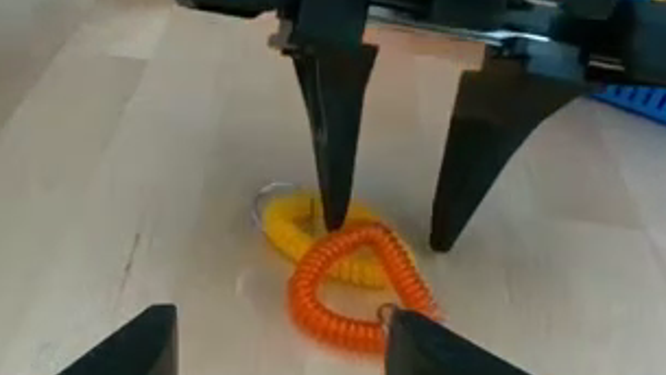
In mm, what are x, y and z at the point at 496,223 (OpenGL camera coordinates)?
(66, -15, -309)

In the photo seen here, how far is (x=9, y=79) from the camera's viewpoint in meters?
0.33

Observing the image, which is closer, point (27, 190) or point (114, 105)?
point (27, 190)

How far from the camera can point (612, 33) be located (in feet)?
0.85

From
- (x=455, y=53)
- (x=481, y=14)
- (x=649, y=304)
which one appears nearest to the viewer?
(x=481, y=14)

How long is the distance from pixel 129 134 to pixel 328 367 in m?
0.15

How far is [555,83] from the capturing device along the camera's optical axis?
253 millimetres

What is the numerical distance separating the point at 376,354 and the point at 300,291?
0.108ft

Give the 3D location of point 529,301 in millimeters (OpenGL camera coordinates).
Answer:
(71, -43, -275)

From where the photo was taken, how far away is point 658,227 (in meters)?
0.33

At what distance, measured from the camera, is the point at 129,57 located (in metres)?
0.36

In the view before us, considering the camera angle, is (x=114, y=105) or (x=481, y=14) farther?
(x=114, y=105)

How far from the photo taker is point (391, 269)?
0.26 metres

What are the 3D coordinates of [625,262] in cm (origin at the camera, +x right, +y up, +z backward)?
(11.4, -3.0, -30.4)

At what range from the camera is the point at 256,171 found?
30.8cm

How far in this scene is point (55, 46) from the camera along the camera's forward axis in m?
0.36

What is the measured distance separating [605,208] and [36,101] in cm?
26.3

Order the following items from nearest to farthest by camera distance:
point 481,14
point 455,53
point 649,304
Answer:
1. point 481,14
2. point 649,304
3. point 455,53

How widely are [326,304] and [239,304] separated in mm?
31

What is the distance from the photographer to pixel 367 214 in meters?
0.29

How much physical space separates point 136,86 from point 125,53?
34 mm

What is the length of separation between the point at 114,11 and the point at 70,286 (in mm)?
222
